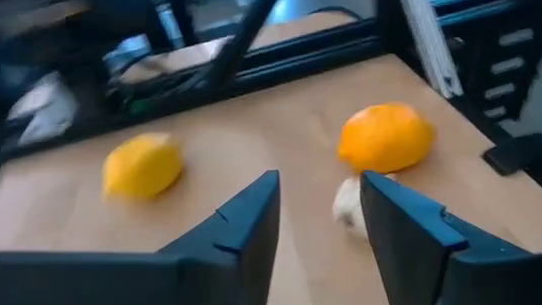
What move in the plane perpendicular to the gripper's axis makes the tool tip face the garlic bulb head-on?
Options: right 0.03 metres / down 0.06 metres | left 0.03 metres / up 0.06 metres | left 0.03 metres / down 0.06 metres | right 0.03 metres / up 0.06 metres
right 0.03 metres / down 0.06 metres
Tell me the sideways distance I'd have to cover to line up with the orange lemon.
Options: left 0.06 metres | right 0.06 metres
right 0.06 metres
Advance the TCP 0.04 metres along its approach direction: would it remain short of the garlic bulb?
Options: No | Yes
Yes
